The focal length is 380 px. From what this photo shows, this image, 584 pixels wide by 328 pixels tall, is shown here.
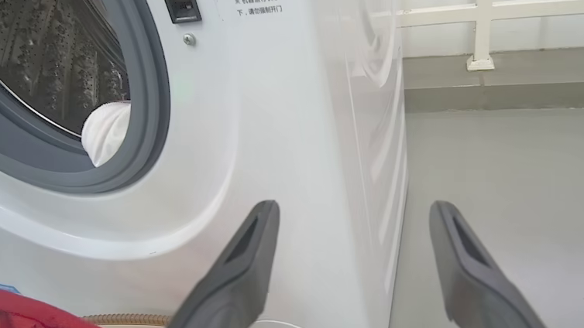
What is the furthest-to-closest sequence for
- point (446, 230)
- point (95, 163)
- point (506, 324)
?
point (95, 163), point (446, 230), point (506, 324)

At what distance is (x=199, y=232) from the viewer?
37.6 centimetres

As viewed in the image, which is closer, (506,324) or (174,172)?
(506,324)

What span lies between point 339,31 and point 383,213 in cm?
26.2

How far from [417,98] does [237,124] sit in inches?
34.55

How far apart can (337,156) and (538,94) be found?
2.991ft

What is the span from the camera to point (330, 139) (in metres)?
0.271

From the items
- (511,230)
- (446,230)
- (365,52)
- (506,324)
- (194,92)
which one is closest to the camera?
(506,324)

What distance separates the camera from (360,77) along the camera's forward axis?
1.081ft

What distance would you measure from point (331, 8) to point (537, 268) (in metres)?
0.539

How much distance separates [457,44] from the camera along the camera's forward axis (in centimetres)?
114.1

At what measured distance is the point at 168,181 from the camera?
37.7cm

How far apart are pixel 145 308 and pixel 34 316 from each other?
21.7 centimetres

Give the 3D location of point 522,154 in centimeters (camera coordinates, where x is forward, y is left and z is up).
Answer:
(80.0, -51.6, 2.3)

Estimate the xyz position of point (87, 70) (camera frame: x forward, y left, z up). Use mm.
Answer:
(715, 354, 162)

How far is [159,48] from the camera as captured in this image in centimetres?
30.0

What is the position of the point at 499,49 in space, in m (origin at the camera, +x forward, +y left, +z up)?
(1.132, -0.644, 0.363)

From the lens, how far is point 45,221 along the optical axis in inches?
18.94

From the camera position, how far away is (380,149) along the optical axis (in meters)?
0.437

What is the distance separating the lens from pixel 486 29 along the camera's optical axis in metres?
1.037

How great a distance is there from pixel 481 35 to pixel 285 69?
3.329 ft

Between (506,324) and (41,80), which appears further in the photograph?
(41,80)

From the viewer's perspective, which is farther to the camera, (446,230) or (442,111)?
(442,111)
